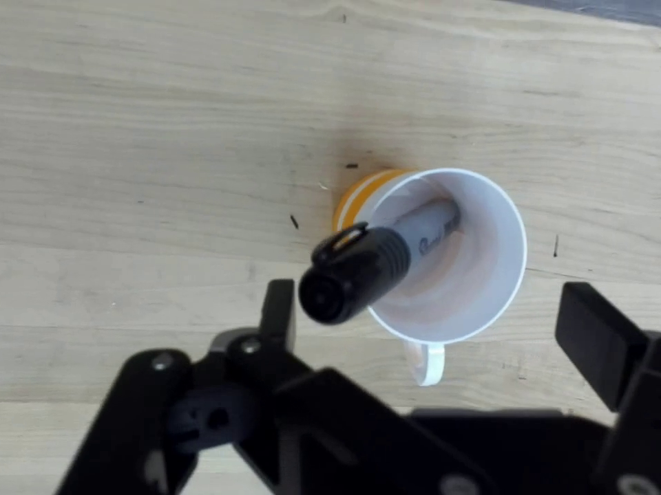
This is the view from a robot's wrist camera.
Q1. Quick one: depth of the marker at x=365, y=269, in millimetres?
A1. 173 mm.

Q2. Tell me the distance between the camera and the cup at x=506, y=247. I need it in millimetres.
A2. 217 mm.

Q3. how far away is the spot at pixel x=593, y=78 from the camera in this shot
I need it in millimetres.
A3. 287 mm.

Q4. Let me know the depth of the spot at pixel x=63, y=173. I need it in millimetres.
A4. 252 mm.

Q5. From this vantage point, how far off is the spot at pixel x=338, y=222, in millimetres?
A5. 255 mm.

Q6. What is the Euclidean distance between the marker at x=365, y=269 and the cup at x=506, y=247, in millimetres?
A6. 78 mm.

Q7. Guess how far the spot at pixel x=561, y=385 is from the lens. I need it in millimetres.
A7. 320 mm.

